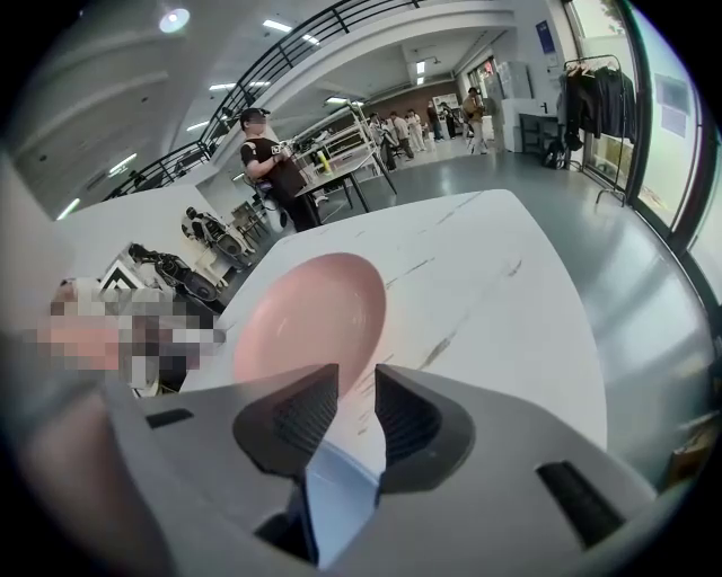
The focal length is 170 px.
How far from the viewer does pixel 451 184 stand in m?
2.033

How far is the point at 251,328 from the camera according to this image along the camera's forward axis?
26.0cm

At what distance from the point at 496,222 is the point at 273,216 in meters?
1.810

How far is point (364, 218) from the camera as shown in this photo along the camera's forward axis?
1.326 feet

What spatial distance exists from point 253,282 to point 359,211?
2.296 meters

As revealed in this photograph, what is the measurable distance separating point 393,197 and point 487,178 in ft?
4.612

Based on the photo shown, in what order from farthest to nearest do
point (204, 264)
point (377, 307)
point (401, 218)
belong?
point (204, 264) > point (401, 218) > point (377, 307)

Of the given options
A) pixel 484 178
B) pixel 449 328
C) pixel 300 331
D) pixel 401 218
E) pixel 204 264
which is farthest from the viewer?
pixel 204 264

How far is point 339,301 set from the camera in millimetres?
253

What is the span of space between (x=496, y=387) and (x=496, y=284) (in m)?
0.112

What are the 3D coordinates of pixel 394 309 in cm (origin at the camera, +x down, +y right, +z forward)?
(3.1, 4.4, 20.5)

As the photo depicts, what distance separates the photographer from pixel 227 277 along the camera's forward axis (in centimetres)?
321.9

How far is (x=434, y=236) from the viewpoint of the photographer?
26.0 centimetres

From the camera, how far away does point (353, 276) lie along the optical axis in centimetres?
25.4

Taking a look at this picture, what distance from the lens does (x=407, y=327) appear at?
0.598 feet

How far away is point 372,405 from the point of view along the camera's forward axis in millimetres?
143

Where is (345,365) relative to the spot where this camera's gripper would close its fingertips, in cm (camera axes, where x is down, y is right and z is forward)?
(3.8, -0.7, 7.2)

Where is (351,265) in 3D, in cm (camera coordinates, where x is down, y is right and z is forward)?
(-2.9, -1.1, 25.5)

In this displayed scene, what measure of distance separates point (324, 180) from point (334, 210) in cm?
173.3

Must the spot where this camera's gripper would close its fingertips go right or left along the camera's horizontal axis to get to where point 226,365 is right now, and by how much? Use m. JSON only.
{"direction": "left", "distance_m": 0.253}

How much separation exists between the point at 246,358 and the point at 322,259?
20.3cm

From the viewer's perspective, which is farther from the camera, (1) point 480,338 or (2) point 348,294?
(2) point 348,294

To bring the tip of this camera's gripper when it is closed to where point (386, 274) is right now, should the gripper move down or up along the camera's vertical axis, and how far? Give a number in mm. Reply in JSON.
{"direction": "up", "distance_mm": 68}

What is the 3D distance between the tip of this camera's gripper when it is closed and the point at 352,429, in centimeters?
8.8

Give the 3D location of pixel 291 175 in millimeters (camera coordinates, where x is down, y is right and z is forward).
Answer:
(-1047, -639, 1404)

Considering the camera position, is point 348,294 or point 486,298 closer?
point 486,298

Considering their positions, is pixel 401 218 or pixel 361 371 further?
pixel 401 218
